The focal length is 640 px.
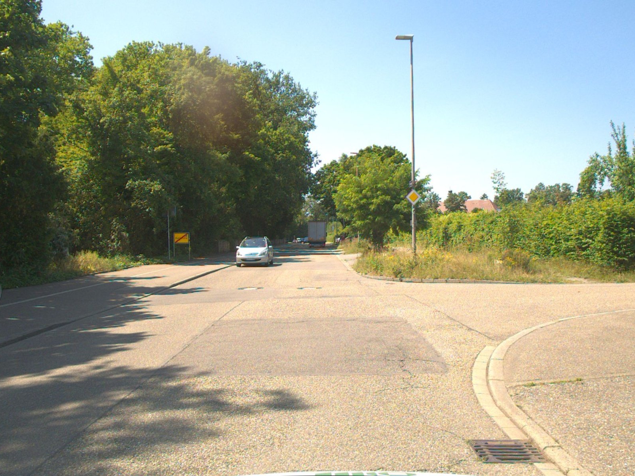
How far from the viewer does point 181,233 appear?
1836 inches

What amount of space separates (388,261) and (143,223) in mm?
18589

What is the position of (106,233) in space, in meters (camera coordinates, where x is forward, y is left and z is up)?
(37.57, 12.27, 0.27)

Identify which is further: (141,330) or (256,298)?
(256,298)

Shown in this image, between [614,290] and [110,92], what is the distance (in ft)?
122

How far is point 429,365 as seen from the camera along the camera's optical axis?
7.31 metres

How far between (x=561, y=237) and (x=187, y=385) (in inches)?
741

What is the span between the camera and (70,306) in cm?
1598

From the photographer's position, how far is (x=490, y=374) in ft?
22.9

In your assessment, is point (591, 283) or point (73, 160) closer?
point (591, 283)

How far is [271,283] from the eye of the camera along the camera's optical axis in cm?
2217

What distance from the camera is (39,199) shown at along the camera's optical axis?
21177 millimetres

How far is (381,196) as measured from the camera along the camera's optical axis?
40.7 m

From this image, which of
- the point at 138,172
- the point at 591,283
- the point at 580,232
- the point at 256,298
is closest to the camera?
the point at 256,298

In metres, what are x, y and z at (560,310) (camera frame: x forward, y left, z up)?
(11.49, -4.39, -1.25)

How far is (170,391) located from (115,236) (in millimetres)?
30644

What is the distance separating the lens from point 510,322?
10188 mm

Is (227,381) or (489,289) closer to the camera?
(227,381)

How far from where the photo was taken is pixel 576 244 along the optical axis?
67.1 ft

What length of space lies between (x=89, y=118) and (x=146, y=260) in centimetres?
828

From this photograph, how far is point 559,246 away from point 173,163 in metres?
25.8

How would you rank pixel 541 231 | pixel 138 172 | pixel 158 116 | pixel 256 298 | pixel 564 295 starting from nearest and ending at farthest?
pixel 564 295 → pixel 256 298 → pixel 541 231 → pixel 138 172 → pixel 158 116

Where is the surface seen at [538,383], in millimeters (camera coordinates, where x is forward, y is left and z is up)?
(6484, -2251, -1412)
